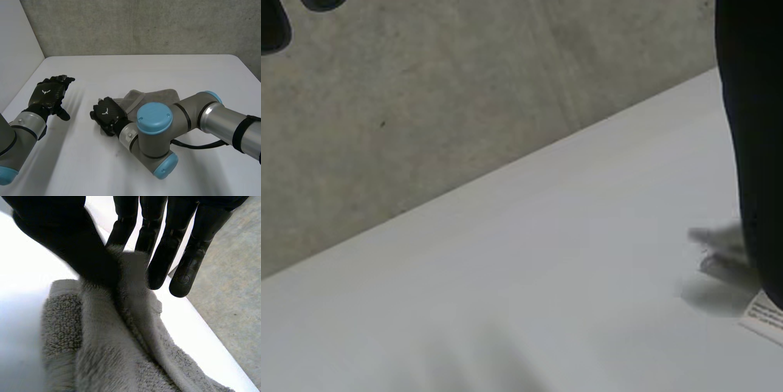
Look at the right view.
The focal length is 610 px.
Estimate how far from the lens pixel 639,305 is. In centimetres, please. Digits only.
32
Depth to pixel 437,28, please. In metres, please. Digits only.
0.66
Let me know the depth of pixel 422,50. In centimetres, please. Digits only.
66
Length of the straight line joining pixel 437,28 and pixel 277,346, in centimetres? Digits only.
37
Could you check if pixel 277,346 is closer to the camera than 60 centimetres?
yes
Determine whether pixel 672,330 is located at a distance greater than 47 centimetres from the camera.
no
